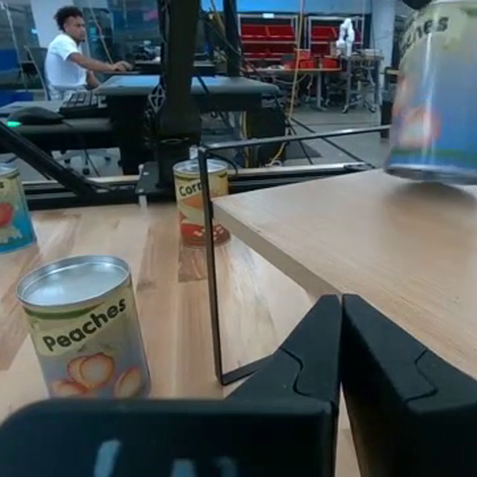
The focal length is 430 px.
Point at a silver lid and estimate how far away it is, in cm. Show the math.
Location: (74, 280)
Edge pixels: (18, 283), (128, 278)
Apparent size = sqrt((128 - 18)^2 + (283 - 278)^2) = 110 px
True size: about 6.5 cm
Distance = focal length * true size / apparent size = 430 * 6.5 / 110 = 25.4 cm
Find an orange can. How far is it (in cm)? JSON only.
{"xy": [186, 170], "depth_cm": 52.1}
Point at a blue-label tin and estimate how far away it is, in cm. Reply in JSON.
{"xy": [457, 37], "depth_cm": 23.8}
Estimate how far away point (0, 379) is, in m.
0.326
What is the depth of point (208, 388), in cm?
31.9
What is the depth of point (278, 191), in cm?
28.2
